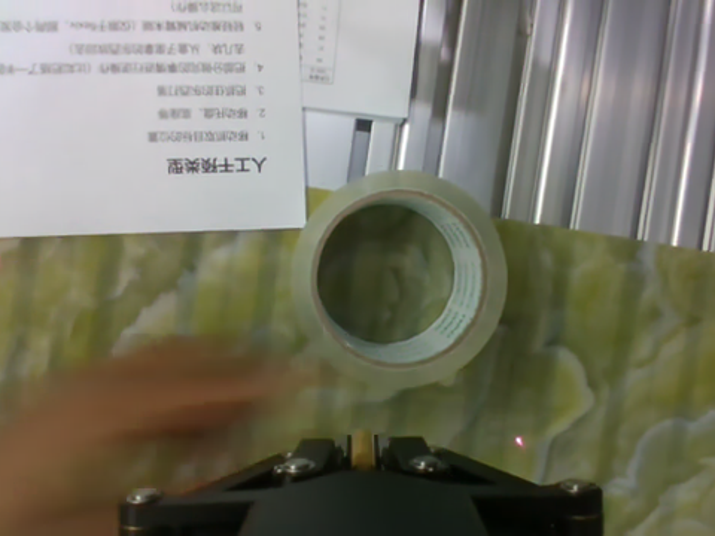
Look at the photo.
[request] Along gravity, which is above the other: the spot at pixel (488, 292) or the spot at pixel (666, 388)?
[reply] Of the spot at pixel (488, 292) and the spot at pixel (666, 388), the spot at pixel (488, 292) is higher.
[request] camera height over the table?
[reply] The camera is 36.1 cm above the table.
